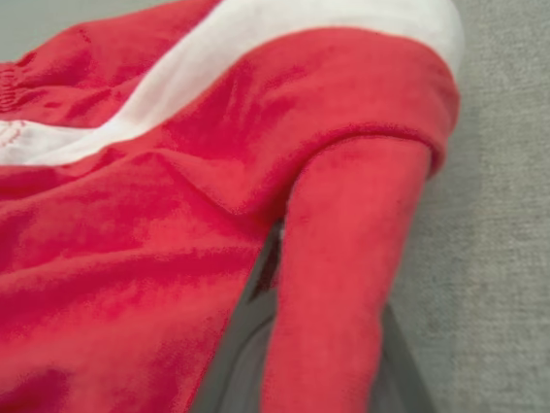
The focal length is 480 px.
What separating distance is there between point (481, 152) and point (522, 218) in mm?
21

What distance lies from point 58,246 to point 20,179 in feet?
0.090

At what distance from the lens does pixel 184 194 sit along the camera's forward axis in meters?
0.121

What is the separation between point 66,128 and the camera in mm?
147

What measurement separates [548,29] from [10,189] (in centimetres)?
16.4

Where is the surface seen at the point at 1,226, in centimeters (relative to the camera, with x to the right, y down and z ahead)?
(-7.3, 0.5, 13.0)

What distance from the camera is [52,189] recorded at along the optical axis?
0.131m

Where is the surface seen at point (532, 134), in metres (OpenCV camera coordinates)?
(0.065, -0.018, 0.117)

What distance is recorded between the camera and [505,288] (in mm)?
99

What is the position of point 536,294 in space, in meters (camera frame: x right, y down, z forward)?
(0.054, 0.018, 0.096)

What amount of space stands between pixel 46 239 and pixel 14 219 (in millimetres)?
11

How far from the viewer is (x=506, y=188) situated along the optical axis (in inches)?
4.38

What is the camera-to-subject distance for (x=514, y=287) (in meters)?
0.098

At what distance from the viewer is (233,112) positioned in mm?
114

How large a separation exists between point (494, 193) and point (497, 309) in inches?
1.13

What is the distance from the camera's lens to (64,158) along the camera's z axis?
14.0 centimetres

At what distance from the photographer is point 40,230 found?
130 millimetres
